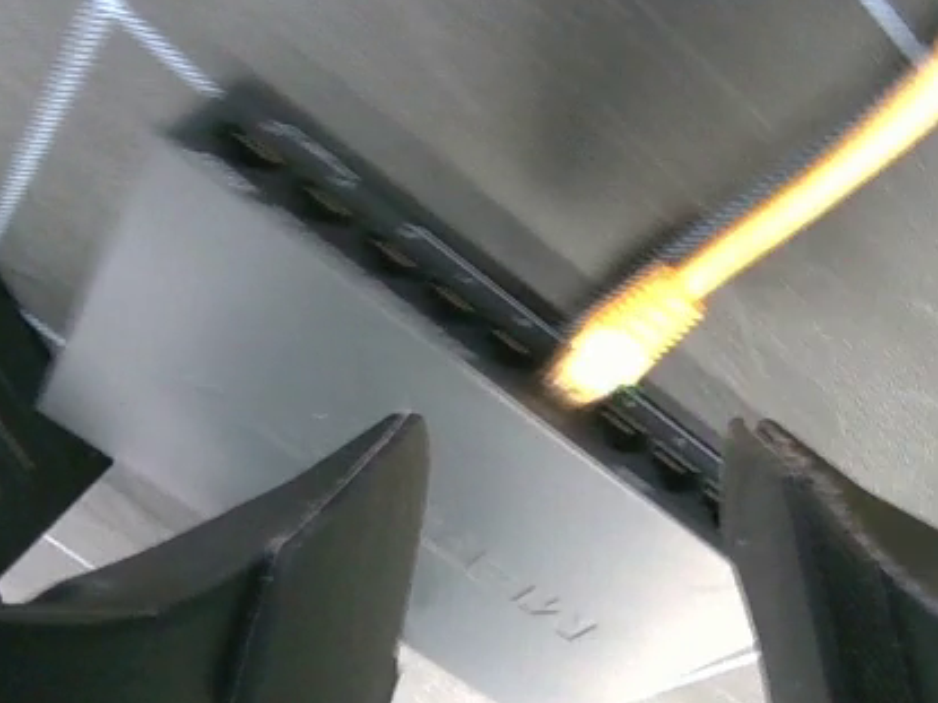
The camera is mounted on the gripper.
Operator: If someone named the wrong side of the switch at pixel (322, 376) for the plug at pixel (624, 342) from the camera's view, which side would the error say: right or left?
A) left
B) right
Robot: A
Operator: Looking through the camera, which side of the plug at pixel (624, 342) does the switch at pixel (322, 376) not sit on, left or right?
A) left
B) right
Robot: B
